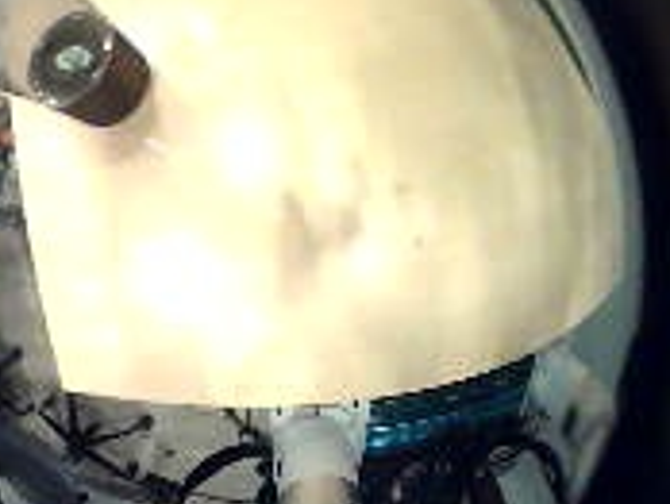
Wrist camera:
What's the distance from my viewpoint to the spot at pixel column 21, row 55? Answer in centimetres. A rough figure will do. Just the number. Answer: 9
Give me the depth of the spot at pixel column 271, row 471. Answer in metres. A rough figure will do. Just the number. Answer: 0.39
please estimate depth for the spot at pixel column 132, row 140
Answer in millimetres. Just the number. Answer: 266
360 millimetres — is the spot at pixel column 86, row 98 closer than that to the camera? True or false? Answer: true
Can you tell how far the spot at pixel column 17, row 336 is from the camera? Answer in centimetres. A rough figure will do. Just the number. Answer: 84
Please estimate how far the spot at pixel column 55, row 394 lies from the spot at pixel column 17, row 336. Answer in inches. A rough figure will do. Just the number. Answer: 16
